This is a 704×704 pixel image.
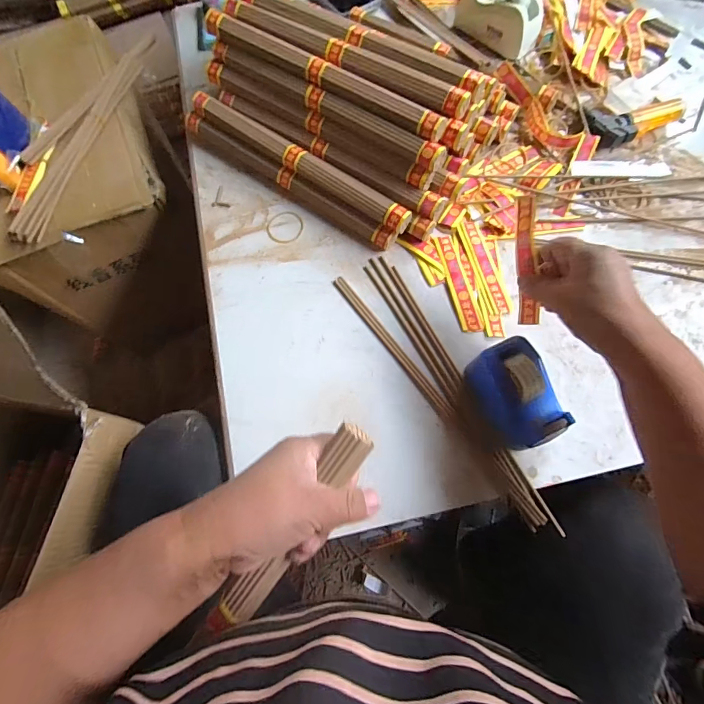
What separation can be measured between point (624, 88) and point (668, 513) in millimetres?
539

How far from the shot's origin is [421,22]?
57.7 centimetres

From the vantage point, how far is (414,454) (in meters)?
0.40

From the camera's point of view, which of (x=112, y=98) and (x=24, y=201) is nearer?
(x=24, y=201)

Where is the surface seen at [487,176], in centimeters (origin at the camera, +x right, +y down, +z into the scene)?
(16.7, -21.7, 49.5)

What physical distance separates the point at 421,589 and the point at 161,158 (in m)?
0.93

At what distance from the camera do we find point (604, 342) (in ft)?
1.00

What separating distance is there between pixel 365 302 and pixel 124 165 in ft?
1.34

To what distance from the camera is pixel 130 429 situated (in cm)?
46.8

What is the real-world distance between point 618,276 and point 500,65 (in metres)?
0.38

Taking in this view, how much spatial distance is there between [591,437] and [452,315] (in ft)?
0.60

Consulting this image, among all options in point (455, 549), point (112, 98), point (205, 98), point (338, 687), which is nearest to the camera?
point (338, 687)

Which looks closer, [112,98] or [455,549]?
[112,98]

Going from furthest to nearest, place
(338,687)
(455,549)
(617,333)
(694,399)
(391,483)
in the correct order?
1. (455,549)
2. (391,483)
3. (617,333)
4. (694,399)
5. (338,687)

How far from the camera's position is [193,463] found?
0.39 m

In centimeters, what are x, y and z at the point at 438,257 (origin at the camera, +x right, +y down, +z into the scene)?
(9.9, -11.0, 46.3)

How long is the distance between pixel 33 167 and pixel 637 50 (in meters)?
0.85

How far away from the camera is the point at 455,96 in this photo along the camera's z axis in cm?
41.0

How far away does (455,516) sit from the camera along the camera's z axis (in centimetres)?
74.1

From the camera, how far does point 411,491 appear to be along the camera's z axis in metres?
0.39

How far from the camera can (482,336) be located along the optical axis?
0.44m

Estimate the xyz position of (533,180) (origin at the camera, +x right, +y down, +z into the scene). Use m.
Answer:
(0.220, -0.209, 0.487)

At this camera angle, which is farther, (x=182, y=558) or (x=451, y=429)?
(x=451, y=429)
